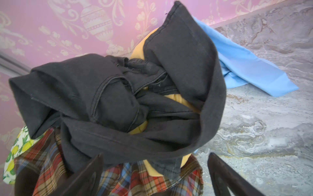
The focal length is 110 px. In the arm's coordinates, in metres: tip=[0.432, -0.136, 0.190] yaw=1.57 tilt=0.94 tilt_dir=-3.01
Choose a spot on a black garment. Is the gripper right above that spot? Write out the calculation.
Black garment: at (118, 101)
Spot straight below the gripper: (162, 158)
Gap right in the picture ≈ -0.068 m
Gap up in the picture ≈ 0.077 m
Picture right, in the arm's axes = (cos(yaw), sin(yaw)) = (cos(1.57), sin(1.57)) = (0.001, 1.000)
Picture up, in the arm's axes = (-sin(yaw), cos(yaw)) = (-1.000, 0.001)
Move = gap right * picture right + gap up * picture up = -0.068 * (0.001, 1.000) + 0.077 * (-1.000, 0.001) = (-0.077, -0.068) m
Target = tip + move = (0.432, -0.136) + (-0.077, -0.068) = (0.355, -0.204) m
Distance to move = sqrt((-0.077)^2 + (-0.068)^2) = 0.103 m
Lined up (within 0.02 m)? 0.103 >= 0.02, so no
